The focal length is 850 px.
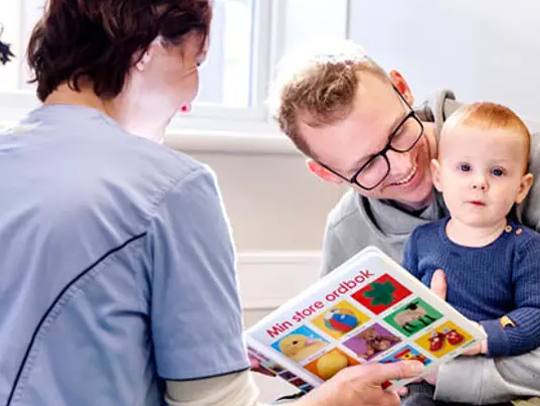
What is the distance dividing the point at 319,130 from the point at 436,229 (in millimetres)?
258

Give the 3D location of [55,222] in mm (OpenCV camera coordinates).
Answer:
(-204, 18, 814)

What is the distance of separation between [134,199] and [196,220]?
0.07m

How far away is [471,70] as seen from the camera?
76.3 inches

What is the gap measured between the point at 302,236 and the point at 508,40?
74 cm

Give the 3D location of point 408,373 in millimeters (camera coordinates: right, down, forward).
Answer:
(204, 250, 1239)

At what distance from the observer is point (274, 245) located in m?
2.19

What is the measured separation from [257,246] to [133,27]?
1.29 metres

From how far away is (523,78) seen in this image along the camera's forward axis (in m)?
1.80

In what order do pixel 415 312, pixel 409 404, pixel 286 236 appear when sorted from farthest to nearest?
pixel 286 236 > pixel 409 404 > pixel 415 312

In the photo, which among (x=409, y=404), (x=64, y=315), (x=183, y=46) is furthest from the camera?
(x=409, y=404)

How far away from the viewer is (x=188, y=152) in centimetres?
206

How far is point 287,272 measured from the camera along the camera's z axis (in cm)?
216

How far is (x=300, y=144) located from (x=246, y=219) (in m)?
0.67

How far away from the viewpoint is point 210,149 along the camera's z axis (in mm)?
2062

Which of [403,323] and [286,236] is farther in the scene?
[286,236]

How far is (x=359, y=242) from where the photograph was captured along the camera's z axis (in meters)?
1.59

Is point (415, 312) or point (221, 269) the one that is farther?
point (415, 312)

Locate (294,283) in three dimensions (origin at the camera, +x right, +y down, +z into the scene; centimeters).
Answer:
(6, 21, 216)

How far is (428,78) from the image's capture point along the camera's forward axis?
2.06 metres

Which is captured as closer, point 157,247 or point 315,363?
point 157,247

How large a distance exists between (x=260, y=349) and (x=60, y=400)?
1.51ft

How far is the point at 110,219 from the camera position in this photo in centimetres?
83
